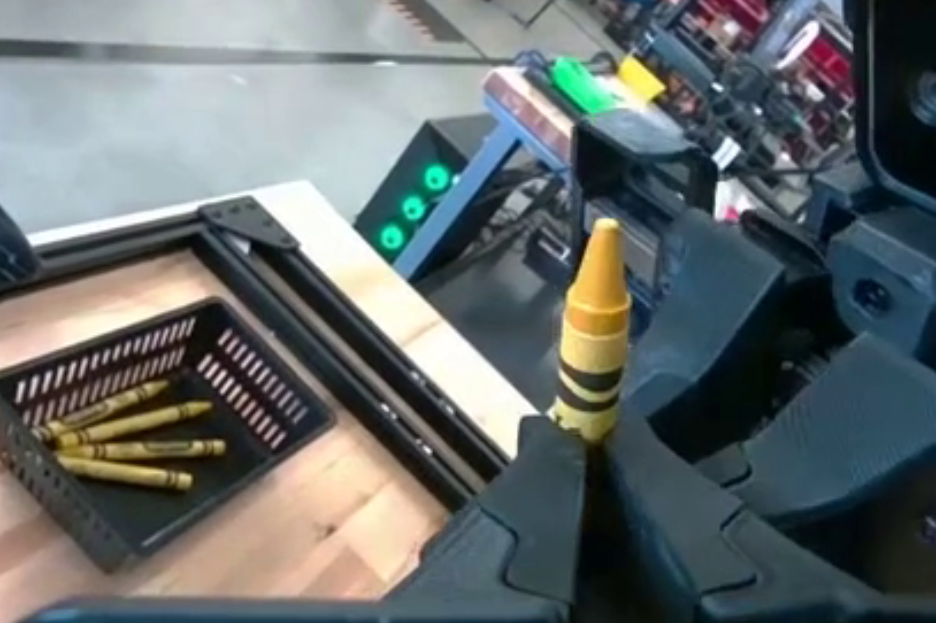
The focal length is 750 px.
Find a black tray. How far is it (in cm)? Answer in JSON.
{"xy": [192, 345], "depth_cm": 46.7}
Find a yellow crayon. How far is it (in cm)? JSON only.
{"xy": [111, 431], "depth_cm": 40.8}
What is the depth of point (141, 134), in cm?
208.3
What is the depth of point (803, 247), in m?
0.148
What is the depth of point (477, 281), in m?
2.463
